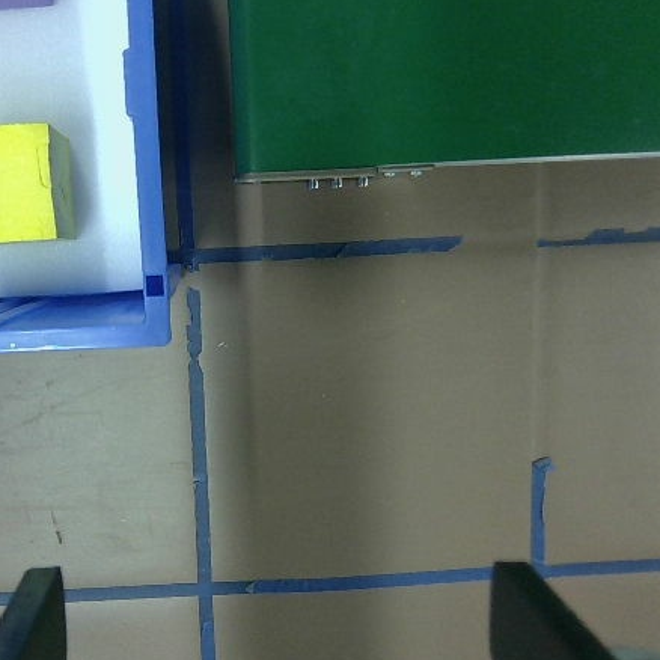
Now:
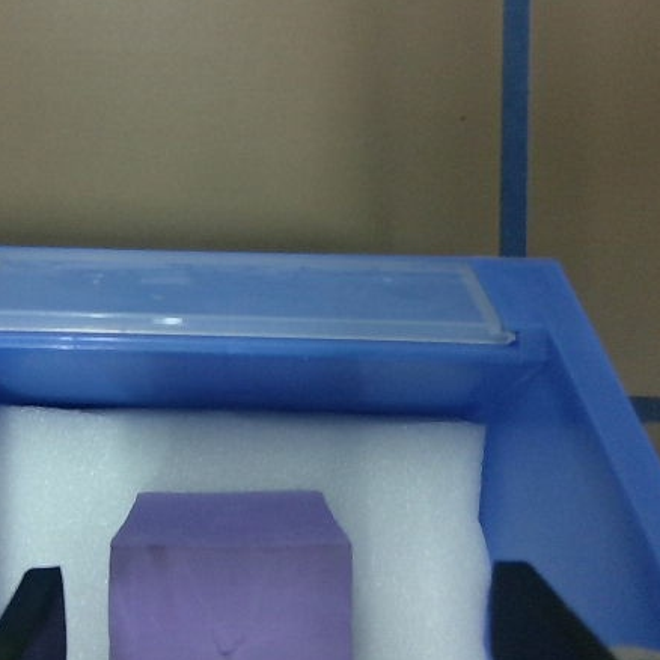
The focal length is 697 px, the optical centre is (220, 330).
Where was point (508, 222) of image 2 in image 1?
out of view
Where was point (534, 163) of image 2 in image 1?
out of view
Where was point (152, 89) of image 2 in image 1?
out of view
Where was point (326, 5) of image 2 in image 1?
out of view
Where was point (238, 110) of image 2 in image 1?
out of view
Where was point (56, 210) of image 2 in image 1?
out of view
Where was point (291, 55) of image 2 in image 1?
out of view
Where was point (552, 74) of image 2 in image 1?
out of view
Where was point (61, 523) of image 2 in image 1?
out of view
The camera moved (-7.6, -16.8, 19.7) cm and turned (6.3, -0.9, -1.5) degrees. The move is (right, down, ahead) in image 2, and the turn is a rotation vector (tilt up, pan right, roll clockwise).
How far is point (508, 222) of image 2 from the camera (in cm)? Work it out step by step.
Same point in image 1: out of view, so can't triangulate
Estimated depth: about 25.4 cm
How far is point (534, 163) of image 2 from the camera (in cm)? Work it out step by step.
Same point in image 1: out of view, so can't triangulate
Estimated depth: about 25.4 cm
